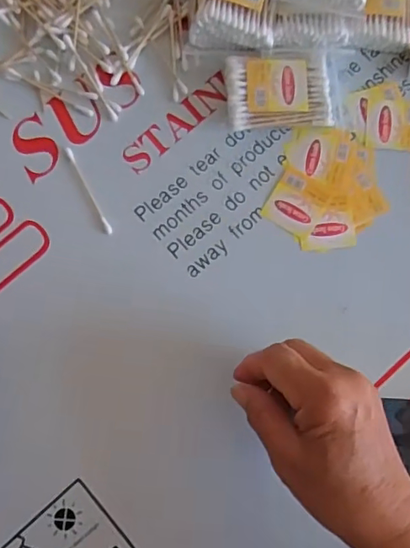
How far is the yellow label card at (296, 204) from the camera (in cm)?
38.5
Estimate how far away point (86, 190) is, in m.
0.386
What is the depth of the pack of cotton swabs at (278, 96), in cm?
39.1
